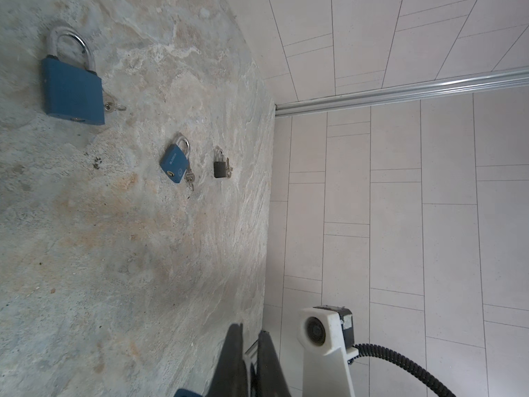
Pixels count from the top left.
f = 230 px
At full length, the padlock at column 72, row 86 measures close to 79mm.
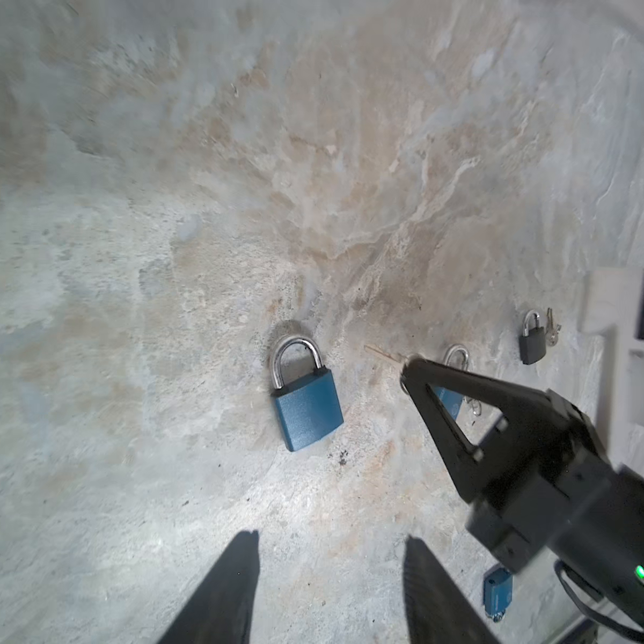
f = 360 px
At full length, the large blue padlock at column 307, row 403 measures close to 69mm.
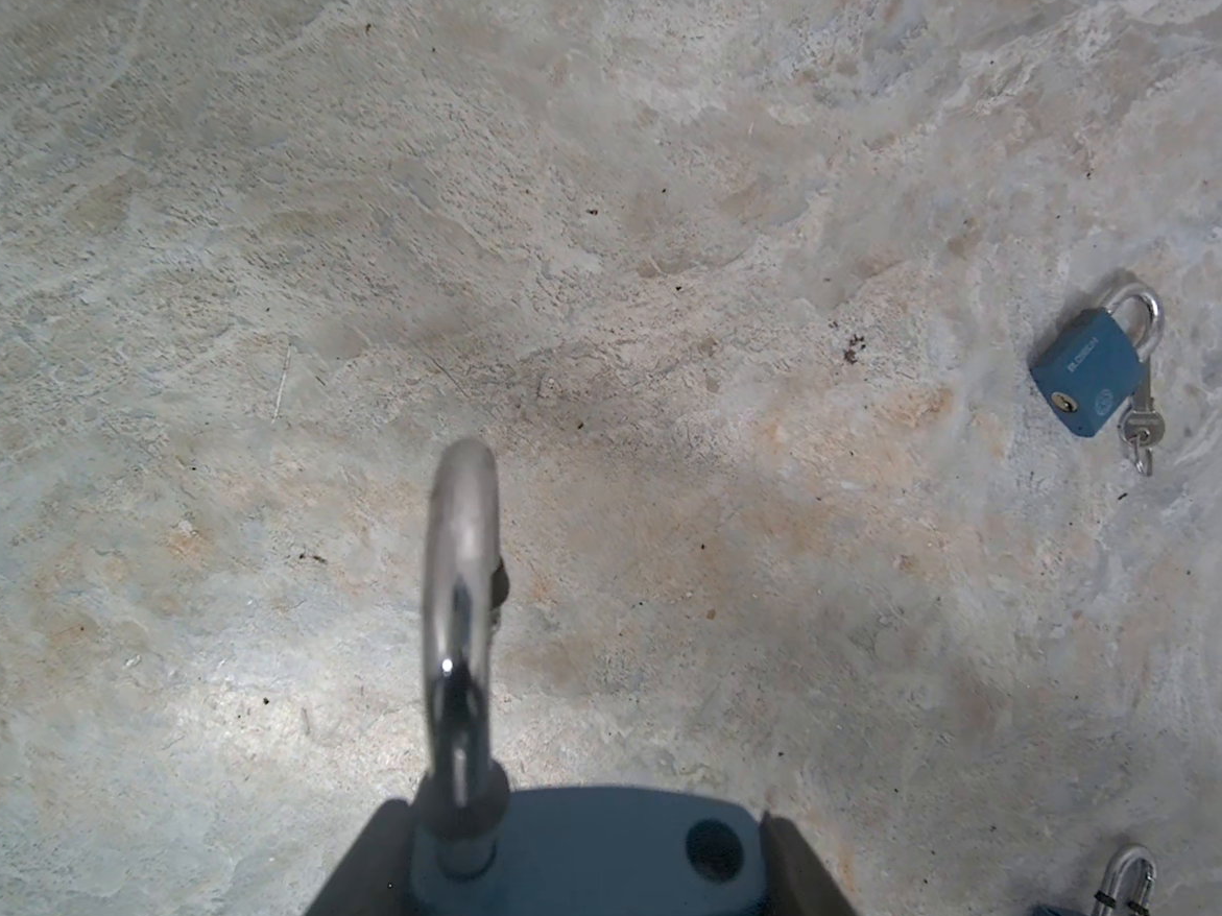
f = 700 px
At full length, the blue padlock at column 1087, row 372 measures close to 67mm.
